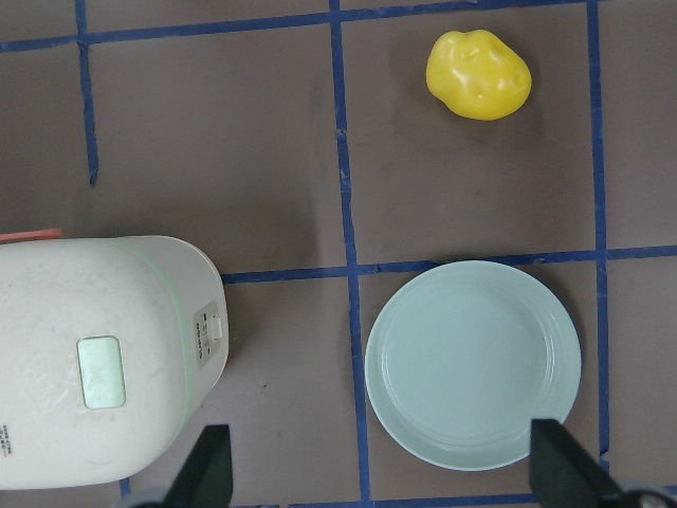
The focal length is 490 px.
The point at x=331, y=68 lies at roughly 18 in from the camera.
The vector from the point at x=238, y=469 to the point at x=130, y=206 has a length of 11 in.
In this image, the depth of the point at x=238, y=469 is roughly 20 in.
The point at x=130, y=206 appears at a camera distance of 19 in.
The z-distance from the camera to the point at x=262, y=59 is 18 in.
From the viewpoint of this photo, the point at x=216, y=197 is 19 in away.
The point at x=331, y=68 and the point at x=379, y=209 are 6 in apart.
